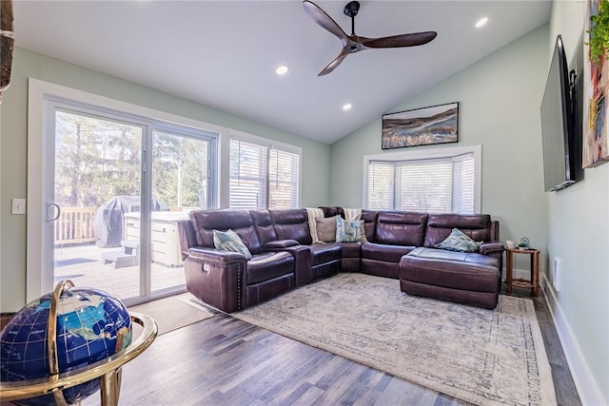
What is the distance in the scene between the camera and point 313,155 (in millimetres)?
6055

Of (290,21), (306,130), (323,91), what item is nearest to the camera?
(290,21)

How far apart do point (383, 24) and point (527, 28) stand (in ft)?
7.94

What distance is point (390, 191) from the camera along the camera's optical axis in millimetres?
5797

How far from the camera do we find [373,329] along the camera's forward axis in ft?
8.69

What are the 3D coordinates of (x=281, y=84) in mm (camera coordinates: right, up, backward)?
(-324, 1651, -3992)

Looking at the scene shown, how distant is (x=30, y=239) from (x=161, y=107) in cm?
188

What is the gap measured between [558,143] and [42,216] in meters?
4.40

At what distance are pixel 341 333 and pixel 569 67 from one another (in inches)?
119

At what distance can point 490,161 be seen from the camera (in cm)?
457

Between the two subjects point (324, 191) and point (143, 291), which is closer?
point (143, 291)

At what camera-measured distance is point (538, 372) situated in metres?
2.01

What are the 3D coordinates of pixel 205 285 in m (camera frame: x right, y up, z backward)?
(-1.09, -0.90, -3.14)

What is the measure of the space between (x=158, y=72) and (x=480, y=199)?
4.88 m

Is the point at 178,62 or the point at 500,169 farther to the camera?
the point at 500,169

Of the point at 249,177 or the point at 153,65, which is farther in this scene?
the point at 249,177

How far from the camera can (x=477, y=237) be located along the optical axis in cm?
430

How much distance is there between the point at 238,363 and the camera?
210 centimetres

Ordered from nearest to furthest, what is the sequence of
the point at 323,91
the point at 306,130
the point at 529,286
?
the point at 529,286, the point at 323,91, the point at 306,130

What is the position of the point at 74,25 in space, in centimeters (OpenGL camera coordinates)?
(-193, 149, -241)

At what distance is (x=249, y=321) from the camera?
2812 mm

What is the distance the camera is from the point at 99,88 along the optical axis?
2943 mm

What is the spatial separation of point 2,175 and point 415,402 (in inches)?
138
